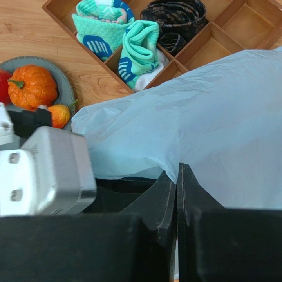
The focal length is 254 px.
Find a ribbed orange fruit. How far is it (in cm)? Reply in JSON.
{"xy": [32, 86], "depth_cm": 42.1}
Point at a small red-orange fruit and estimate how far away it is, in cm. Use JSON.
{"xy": [59, 115], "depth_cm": 42.0}
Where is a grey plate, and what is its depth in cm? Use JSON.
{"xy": [66, 88], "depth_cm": 45.3}
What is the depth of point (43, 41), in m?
0.499
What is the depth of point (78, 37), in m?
0.413
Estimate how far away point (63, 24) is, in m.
0.489
